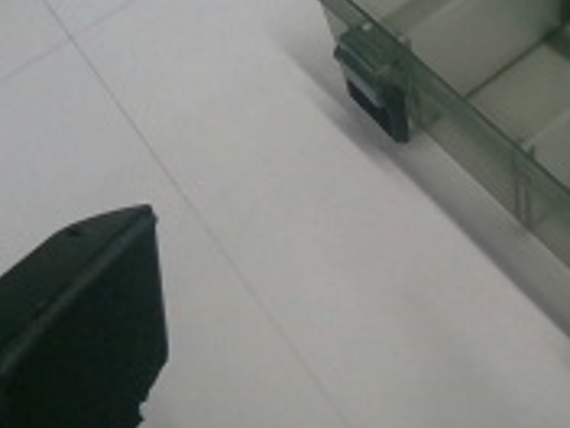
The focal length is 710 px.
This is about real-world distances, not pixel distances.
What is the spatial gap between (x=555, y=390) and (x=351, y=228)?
75mm

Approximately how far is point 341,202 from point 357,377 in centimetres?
5.5

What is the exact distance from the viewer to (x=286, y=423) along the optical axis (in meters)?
0.19

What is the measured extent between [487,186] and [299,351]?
0.07 m

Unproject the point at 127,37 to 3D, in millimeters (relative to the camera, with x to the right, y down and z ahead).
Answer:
(-58, -67, 280)

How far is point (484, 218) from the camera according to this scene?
0.658 feet

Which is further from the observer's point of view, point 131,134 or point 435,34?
point 131,134

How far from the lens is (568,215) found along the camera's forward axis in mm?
156

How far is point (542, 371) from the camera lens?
17.5 centimetres

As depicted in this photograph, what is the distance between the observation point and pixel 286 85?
0.809ft

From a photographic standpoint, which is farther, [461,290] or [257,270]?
[257,270]

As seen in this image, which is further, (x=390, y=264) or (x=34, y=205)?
(x=34, y=205)

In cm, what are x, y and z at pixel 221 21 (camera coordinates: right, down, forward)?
(-2.3, -7.3, 27.2)

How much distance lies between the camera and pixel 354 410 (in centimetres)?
18.5

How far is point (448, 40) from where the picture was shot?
7.69 inches

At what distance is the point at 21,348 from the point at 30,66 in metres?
0.24

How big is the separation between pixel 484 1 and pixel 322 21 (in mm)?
78

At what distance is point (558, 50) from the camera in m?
0.22

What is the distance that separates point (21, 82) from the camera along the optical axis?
284 millimetres

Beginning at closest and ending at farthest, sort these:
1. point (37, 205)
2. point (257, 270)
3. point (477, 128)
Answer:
point (477, 128) → point (257, 270) → point (37, 205)

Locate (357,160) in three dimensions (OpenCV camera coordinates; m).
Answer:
(0.024, -0.017, 0.223)

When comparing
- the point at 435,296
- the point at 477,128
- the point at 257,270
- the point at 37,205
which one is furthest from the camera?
the point at 37,205
